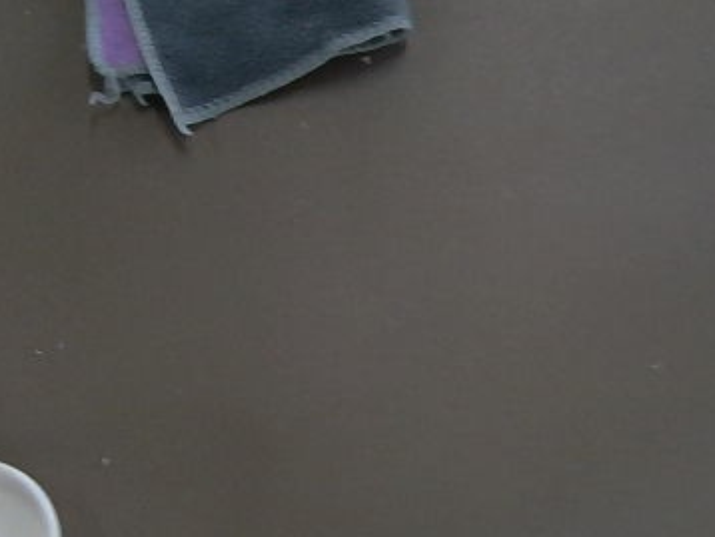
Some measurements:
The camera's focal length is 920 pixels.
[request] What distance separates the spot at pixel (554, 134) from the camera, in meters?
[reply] Around 0.382 m.
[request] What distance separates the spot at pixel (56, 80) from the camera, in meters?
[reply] Around 0.396 m.
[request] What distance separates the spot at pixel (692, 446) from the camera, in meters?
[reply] Around 0.358 m.
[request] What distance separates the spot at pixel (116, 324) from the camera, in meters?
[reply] Around 0.377 m.
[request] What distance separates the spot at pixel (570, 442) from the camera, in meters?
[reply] Around 0.360 m.
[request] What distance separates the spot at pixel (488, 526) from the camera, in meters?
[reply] Around 0.356 m.
